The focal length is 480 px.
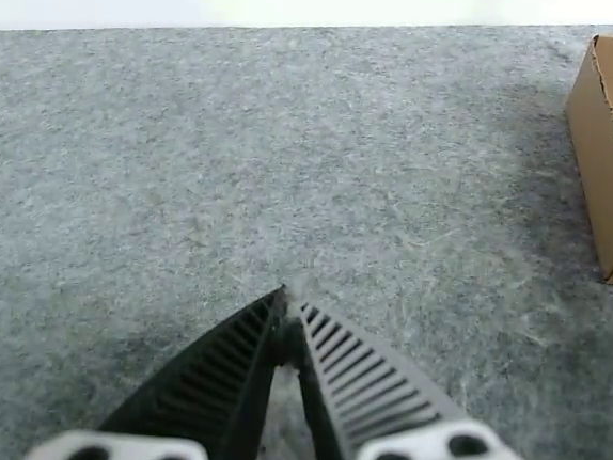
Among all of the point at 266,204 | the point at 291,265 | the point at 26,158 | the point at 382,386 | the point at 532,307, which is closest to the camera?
the point at 382,386

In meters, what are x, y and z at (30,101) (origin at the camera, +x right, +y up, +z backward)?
(-0.211, 0.098, -0.373)

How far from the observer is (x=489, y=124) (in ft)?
1.056

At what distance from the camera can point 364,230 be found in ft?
0.875

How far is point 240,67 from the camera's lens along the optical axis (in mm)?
386

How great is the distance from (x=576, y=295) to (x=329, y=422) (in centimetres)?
19.0

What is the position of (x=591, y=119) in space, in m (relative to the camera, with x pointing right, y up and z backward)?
(0.163, 0.064, -0.273)

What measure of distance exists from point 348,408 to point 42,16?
19.30 inches

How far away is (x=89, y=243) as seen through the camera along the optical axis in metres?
0.272

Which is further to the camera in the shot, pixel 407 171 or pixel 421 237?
pixel 407 171

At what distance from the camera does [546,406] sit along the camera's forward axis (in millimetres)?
197

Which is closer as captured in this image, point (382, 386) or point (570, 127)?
point (382, 386)

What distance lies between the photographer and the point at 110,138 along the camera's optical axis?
336mm

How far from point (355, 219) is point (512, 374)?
11.2 centimetres

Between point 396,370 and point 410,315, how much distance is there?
0.137m

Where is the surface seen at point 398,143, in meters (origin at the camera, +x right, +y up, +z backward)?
(0.061, 0.057, -0.314)

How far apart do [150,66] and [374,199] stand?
0.233m

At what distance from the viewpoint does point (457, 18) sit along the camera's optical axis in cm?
40.8

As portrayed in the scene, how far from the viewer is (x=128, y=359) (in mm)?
224

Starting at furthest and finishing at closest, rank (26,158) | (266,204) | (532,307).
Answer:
(26,158) → (266,204) → (532,307)

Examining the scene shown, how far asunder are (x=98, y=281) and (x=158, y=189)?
2.74 inches

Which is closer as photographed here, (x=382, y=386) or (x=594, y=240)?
(x=382, y=386)

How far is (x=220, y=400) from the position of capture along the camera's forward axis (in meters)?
0.091
